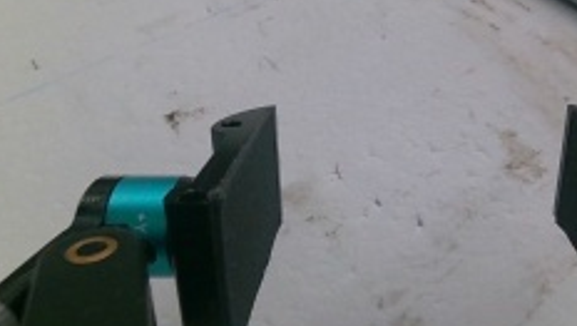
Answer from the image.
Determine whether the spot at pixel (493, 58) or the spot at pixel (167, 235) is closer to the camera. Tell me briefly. Looks like the spot at pixel (167, 235).
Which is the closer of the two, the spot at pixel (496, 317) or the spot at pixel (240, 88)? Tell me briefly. Looks like the spot at pixel (496, 317).
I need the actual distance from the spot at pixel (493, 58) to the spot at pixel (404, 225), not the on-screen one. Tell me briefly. 8.5 centimetres or so.
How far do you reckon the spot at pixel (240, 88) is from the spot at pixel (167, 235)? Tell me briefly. Around 12.2 centimetres.
